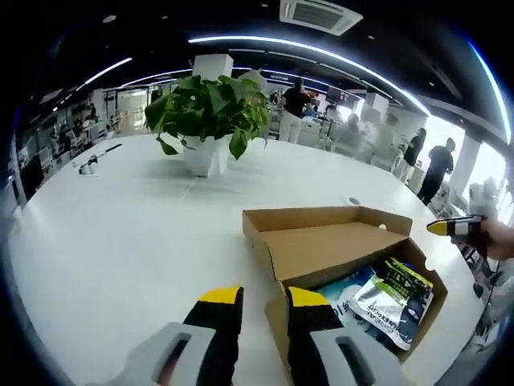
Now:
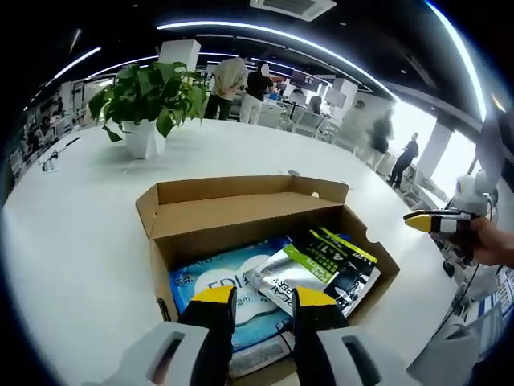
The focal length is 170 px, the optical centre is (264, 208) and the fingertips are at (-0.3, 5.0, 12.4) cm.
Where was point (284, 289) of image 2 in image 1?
[376, 313]
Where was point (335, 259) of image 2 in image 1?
[406, 286]
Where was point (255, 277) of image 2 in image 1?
[355, 304]
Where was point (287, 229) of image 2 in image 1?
[372, 261]
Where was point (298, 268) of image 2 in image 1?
[383, 295]
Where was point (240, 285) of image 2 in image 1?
[342, 312]
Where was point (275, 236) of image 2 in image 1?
[362, 268]
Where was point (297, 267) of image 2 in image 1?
[382, 294]
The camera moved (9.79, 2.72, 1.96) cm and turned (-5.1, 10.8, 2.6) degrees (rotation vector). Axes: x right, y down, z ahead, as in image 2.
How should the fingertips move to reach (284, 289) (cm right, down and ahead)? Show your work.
Match in image 1: (376, 313)
Lens distortion: too large to triangulate
Depth by eye ~ 17.0 cm
Right of the camera ~ 2.2 cm
Down from the camera ~ 8.9 cm
From the fingertips = (right, down, depth) - fingertips = (2.2, 8.9, 17.0) - (-0.3, 5.0, 12.4) = (2.5, 3.9, 4.6) cm
Would closing now pinch that exact spot? no
